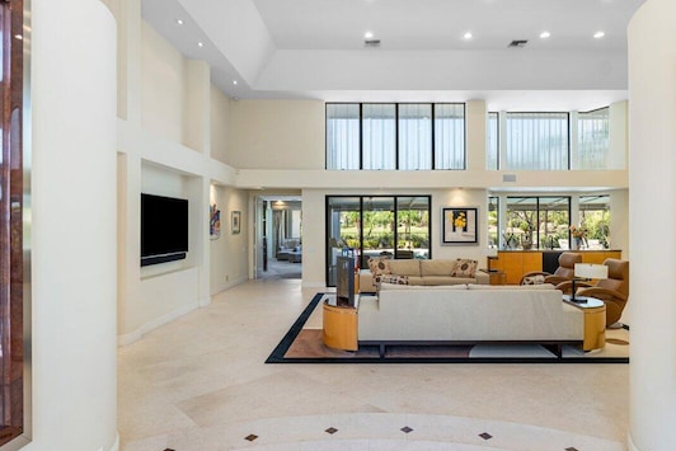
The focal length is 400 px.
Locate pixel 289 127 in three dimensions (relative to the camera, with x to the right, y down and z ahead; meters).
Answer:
(-1.27, -2.59, 10.67)

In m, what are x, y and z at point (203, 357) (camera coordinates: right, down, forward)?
(-1.60, 1.59, 4.87)

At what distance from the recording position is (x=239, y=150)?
35.1 ft

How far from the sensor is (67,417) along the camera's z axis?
2.30 metres

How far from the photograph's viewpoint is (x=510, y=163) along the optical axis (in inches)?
435

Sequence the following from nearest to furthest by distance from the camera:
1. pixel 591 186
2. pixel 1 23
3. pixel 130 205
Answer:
pixel 1 23 → pixel 130 205 → pixel 591 186

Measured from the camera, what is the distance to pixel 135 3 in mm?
5683

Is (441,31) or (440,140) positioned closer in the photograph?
(441,31)

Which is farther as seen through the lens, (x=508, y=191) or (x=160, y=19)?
(x=508, y=191)

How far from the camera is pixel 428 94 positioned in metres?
9.84

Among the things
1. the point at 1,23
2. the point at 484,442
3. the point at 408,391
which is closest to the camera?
the point at 1,23

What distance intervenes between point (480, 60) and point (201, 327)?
27.3 ft

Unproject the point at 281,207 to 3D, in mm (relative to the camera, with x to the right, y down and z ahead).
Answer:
(-2223, -705, 16072)

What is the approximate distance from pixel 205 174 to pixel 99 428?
597 centimetres

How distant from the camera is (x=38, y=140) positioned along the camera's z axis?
7.03 feet

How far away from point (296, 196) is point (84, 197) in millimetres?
9308

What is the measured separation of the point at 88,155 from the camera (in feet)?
8.10

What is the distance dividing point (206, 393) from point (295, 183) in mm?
6832

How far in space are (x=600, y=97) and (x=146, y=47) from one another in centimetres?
1018

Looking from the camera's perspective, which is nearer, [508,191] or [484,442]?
[484,442]

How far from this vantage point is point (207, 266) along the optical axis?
802 cm

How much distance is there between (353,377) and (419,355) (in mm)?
1082

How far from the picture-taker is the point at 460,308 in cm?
468
